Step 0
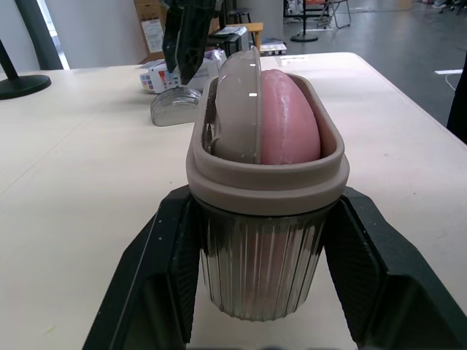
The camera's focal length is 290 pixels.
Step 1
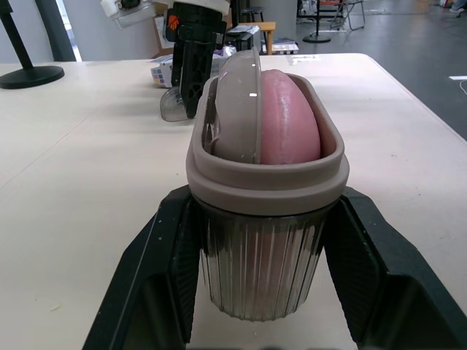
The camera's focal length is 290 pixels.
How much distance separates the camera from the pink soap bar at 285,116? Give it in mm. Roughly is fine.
The distance from the camera to the pink soap bar at 285,116 comes out to 74 millimeters.
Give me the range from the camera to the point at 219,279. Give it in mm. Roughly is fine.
The point at 219,279 has a depth from the camera of 93 millimeters.
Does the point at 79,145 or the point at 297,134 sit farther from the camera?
Comparing the point at 79,145 with the point at 297,134, the object at greater depth is the point at 79,145.
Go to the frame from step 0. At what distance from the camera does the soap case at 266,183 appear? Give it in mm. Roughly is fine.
In camera coordinates, the soap case at 266,183 has a depth of 65 millimeters.
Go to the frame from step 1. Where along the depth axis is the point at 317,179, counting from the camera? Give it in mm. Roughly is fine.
The estimated depth of the point at 317,179 from the camera is 67 millimeters.
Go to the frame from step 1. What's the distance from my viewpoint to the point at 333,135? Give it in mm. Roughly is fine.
The depth of the point at 333,135 is 74 millimeters.
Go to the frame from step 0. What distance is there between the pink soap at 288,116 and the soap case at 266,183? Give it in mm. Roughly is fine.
distance from the pink soap at 288,116 to the soap case at 266,183 is roughly 20 millimeters
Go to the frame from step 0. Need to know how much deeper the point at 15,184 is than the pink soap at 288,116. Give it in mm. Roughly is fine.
From the camera, the point at 15,184 is more distant than the pink soap at 288,116 by 174 millimeters.
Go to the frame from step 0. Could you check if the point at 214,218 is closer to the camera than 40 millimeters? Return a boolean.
False
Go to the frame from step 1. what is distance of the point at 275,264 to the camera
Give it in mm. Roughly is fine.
Along the camera's viewing axis, the point at 275,264 is 81 millimeters out.
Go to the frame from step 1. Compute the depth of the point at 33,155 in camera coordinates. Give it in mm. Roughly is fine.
From the lens, the point at 33,155 is about 280 millimeters away.
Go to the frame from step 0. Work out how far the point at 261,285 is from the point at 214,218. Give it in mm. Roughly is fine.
Straight-line distance, the point at 261,285 to the point at 214,218: 29 millimeters.
